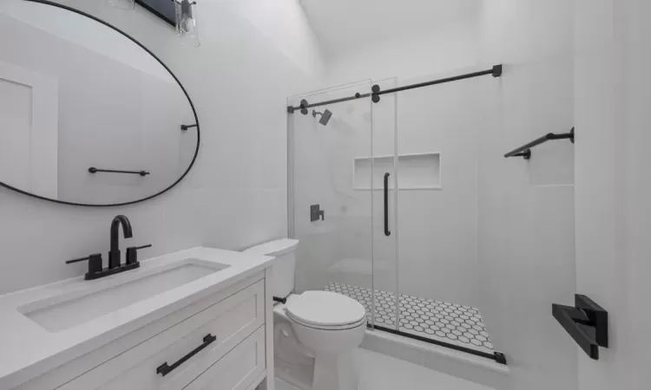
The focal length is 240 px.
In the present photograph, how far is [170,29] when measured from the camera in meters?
1.18

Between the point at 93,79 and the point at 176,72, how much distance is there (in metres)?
0.36

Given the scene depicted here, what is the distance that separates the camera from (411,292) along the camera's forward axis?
2363mm

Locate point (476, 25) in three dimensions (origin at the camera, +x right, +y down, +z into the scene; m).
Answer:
(1.37, -1.55, 2.19)

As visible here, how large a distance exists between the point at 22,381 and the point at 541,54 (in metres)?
1.71

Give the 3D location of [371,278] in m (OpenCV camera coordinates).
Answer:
(0.39, 0.70, 2.02)

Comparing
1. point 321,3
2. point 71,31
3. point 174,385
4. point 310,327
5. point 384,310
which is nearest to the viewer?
point 174,385

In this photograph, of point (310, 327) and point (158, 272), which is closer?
point (158, 272)

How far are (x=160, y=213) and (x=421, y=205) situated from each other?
210cm

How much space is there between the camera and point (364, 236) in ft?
6.83

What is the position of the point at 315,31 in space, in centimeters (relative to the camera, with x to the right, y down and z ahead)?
(-11, -176, 258)

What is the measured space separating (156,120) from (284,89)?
1162mm

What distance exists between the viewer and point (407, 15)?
2336mm

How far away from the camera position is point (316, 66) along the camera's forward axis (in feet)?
8.62

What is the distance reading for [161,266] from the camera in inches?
39.4

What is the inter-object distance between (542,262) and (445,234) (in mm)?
1391

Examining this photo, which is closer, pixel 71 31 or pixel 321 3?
pixel 71 31

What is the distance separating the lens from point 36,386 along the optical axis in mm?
433

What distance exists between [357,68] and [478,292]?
2554 millimetres

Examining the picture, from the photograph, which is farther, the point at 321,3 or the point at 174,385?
the point at 321,3

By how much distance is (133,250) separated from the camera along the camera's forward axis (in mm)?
951

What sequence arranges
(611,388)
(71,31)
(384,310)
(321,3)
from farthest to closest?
(321,3)
(384,310)
(71,31)
(611,388)

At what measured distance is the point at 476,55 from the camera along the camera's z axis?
2211 mm
